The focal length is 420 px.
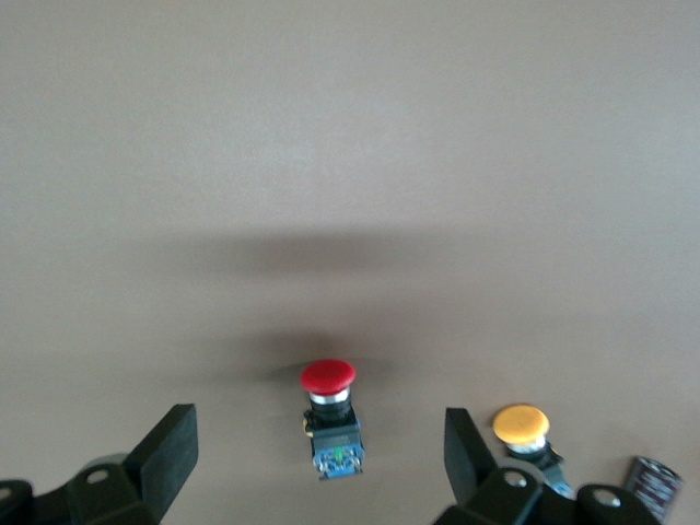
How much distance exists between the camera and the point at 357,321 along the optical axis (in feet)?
1.02

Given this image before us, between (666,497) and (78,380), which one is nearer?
(78,380)

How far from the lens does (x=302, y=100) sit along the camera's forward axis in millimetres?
283

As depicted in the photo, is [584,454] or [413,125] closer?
[413,125]

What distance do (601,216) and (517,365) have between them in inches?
5.05

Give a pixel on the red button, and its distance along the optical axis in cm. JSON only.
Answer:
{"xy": [328, 377], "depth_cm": 29.0}

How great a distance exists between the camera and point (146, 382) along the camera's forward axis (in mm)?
306

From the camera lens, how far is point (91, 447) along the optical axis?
31.0cm

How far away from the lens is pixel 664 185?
0.31 m

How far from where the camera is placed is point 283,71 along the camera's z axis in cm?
27.9

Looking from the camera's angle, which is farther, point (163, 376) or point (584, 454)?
point (584, 454)

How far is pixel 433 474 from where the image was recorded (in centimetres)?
33.6

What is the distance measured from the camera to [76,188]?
0.922 feet

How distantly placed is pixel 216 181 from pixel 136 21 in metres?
0.11

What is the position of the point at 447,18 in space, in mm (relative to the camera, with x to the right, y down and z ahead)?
(64, -165, 281)

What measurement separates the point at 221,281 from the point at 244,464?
0.14 metres

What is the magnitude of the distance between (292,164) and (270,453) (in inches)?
8.53

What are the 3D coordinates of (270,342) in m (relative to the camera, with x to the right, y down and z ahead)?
(-0.060, 0.057, 0.308)
